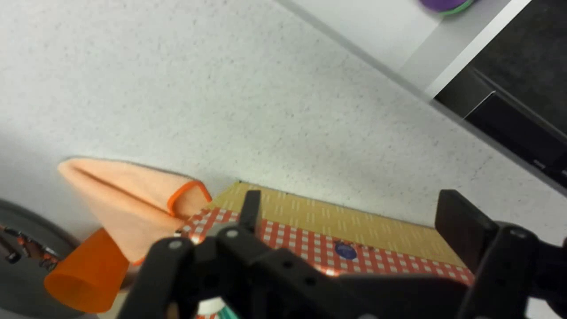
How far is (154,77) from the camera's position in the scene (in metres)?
0.282

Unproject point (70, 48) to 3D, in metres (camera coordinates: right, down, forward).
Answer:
(-0.183, -0.095, 0.278)

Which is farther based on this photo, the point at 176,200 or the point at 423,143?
the point at 176,200

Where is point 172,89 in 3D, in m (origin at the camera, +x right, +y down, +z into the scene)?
(-0.098, -0.062, 0.286)

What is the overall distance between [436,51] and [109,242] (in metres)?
0.439

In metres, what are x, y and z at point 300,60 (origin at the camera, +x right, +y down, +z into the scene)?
(0.012, -0.078, 0.256)

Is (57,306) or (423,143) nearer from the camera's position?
(423,143)

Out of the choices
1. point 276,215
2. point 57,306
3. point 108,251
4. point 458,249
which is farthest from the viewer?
point 57,306

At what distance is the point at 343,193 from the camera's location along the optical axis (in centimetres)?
32.9

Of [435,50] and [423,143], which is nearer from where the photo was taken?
[423,143]

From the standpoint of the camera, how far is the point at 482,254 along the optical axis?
12.5 cm

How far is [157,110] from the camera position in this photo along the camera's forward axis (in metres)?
0.301

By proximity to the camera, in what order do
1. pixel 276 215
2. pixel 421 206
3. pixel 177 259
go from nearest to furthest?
1. pixel 177 259
2. pixel 276 215
3. pixel 421 206

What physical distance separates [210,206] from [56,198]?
24.0cm

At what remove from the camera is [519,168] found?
283 mm

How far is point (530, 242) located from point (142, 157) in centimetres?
32.5

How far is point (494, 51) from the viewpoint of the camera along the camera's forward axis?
1.034m

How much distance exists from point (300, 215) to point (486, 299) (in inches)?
9.10

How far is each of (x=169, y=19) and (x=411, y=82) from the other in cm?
25.8

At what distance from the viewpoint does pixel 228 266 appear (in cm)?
11.0

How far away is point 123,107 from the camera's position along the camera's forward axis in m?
0.305

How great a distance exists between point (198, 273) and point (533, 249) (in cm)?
11.1

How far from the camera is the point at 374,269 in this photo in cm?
25.6
